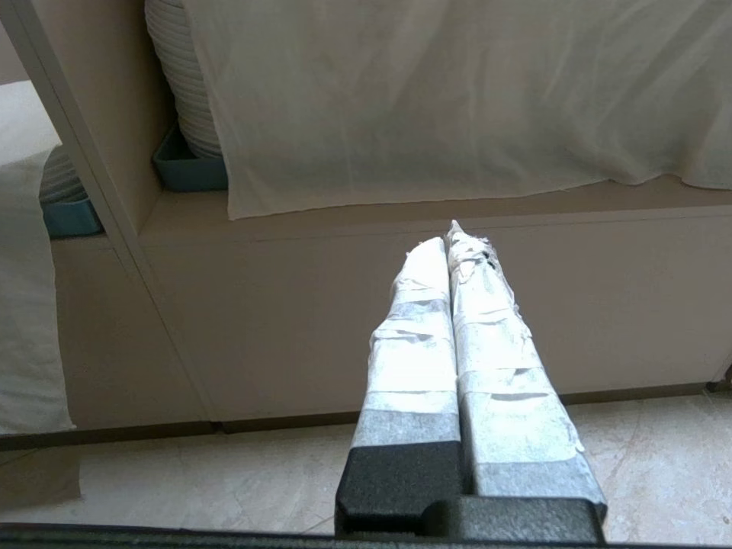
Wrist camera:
**Depth of point (x=357, y=56) from the viewer? Tell me briefly.**
Somewhere near 51.6 cm.

**From the camera, how far is point (x=426, y=169)? Tell me briefly.**
Maybe 57.5 cm.

**From where this photo was taken, how far away is point (x=212, y=268)? Tell me briefly.**
Somewhere near 58.0 cm.

**How far away from the viewer does point (x=383, y=50) sit? Tell me briefly.**
About 51.3 cm from the camera.

**the depth at point (x=497, y=73)? Tell me briefly.**
Maybe 52.4 cm.

**How far is point (x=212, y=268) located from point (x=383, y=50)? Tell me briefly.**
The distance is about 30.8 cm.

**How far away does point (x=297, y=126) sit from the point where this was shot? Tell me briefly.**
Roughly 55.3 cm from the viewpoint.

